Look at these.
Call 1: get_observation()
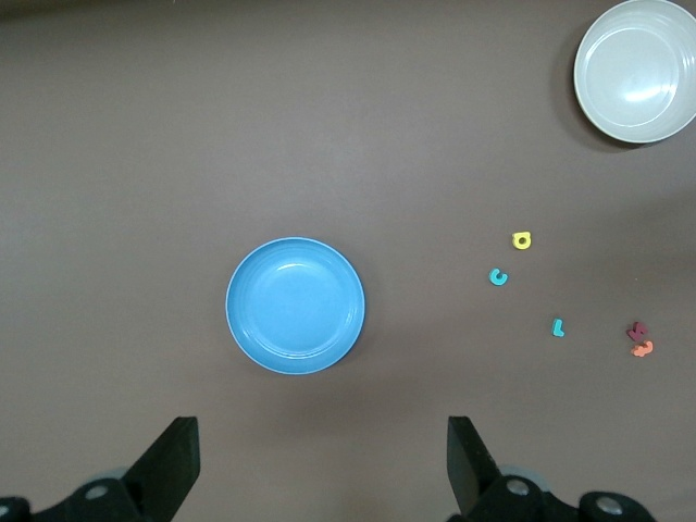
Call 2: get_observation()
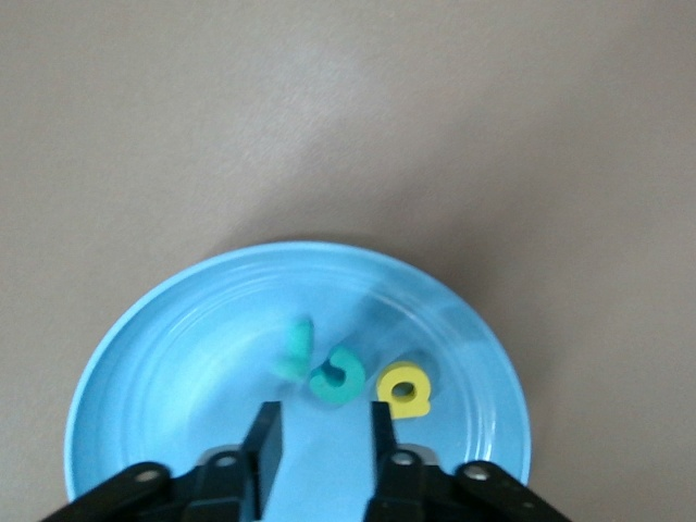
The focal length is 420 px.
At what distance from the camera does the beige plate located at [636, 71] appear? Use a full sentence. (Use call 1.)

The camera sees the beige plate located at [636, 71] at a depth of 60.2 centimeters.

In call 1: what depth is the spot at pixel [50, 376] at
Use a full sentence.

The depth of the spot at pixel [50, 376] is 62.4 centimeters.

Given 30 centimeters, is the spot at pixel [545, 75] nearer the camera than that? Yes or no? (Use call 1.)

no

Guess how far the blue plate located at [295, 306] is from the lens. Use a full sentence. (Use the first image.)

The distance from the camera to the blue plate located at [295, 306] comes out to 61.9 centimeters.

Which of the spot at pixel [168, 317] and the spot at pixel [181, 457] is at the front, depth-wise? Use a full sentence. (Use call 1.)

Between the spot at pixel [168, 317] and the spot at pixel [181, 457], the one closer to the camera is the spot at pixel [181, 457].

